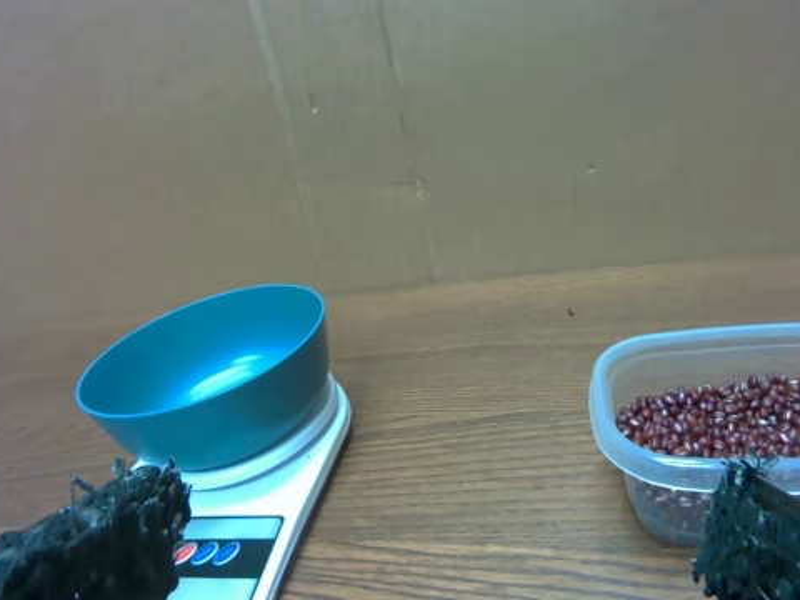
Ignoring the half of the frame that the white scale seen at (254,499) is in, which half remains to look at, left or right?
Right
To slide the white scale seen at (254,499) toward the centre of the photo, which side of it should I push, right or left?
Left
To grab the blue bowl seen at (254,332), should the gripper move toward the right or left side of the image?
Left
